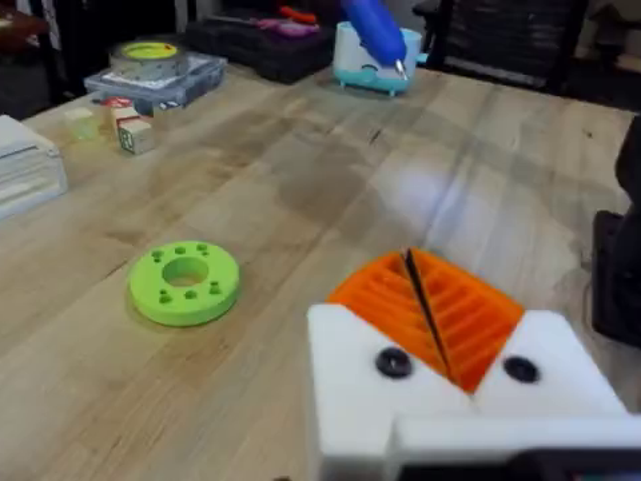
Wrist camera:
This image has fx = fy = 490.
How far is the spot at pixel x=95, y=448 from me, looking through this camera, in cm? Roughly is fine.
~29 cm

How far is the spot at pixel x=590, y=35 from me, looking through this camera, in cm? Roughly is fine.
~223 cm

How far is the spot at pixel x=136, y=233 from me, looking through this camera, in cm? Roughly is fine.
~46 cm

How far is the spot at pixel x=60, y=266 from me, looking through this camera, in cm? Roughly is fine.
~41 cm

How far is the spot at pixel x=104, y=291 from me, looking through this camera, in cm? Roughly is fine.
~39 cm

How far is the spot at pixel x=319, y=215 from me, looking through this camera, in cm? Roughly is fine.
~51 cm

